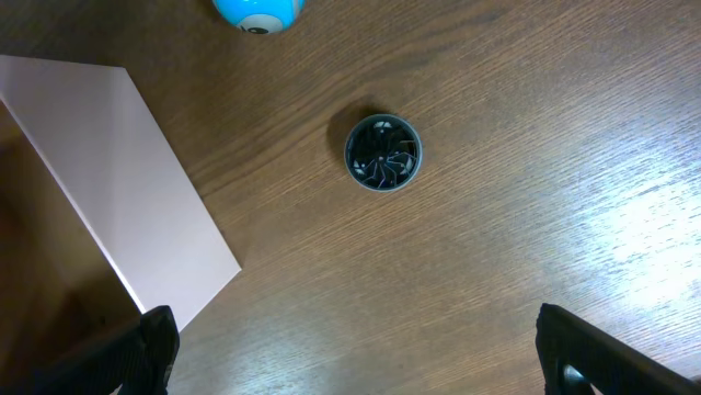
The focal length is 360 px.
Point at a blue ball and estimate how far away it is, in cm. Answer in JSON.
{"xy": [261, 17], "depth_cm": 20.6}
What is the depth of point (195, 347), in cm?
34.4
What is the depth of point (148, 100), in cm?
28.1
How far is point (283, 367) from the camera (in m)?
0.332
